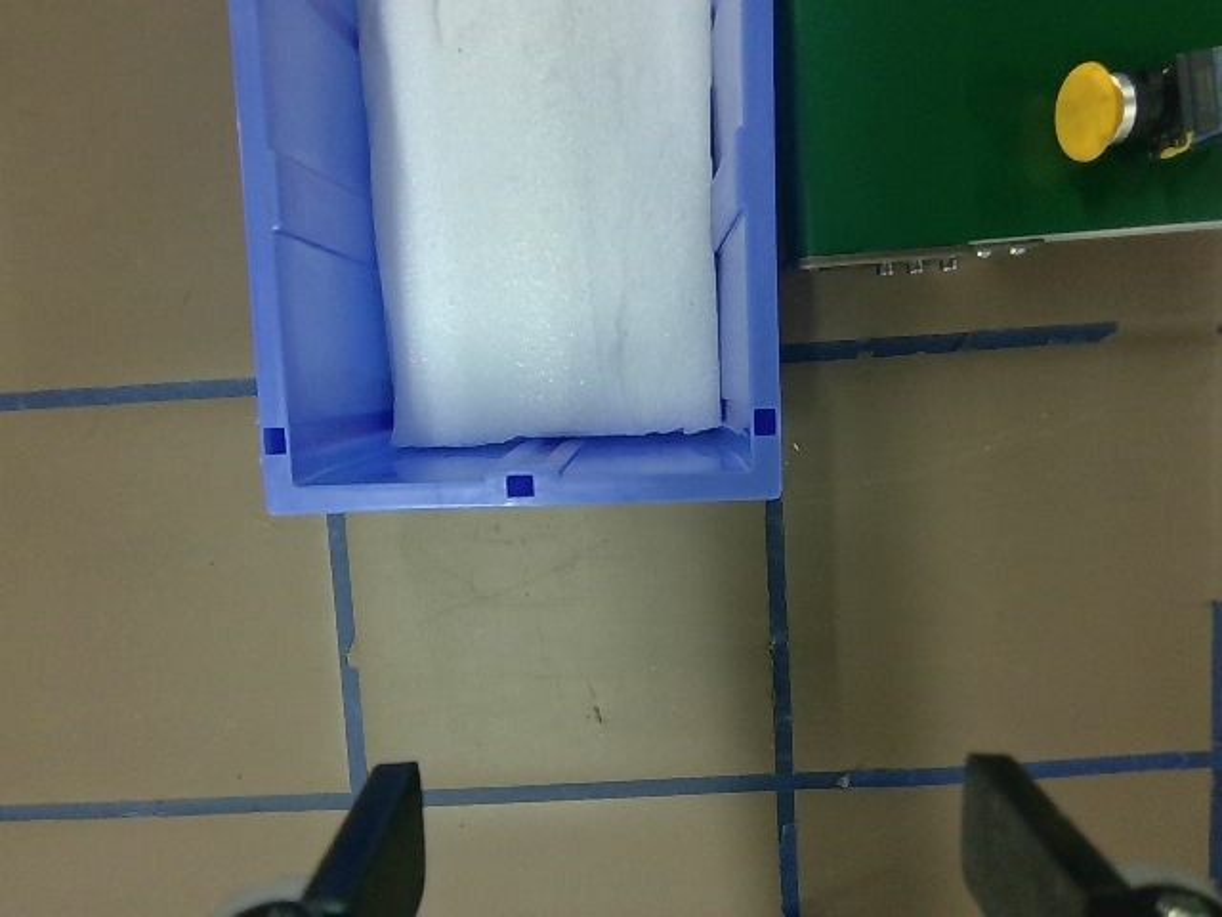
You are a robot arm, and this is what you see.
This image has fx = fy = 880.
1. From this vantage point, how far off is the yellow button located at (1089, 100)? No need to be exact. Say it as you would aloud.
Thirty-seven centimetres
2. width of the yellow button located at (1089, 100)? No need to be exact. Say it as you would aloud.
Three centimetres
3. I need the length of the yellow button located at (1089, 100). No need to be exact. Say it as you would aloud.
Four centimetres
